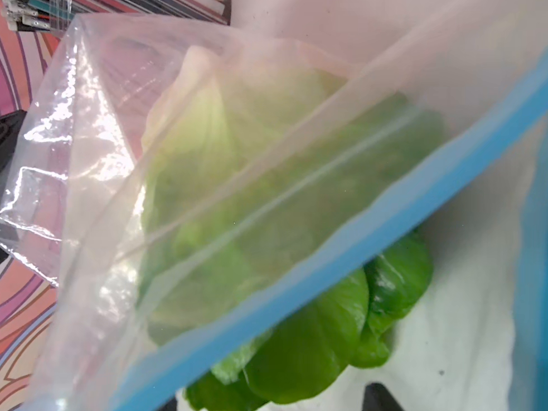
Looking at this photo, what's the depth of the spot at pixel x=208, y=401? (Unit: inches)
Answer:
5.0
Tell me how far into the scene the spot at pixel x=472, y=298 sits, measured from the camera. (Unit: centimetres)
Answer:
13.0
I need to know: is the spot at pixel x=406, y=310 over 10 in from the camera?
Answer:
No
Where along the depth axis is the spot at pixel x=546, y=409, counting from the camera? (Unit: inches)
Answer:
4.3
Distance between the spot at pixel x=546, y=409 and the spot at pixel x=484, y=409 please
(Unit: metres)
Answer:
0.020
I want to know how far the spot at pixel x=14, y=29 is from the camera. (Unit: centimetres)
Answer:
30.5
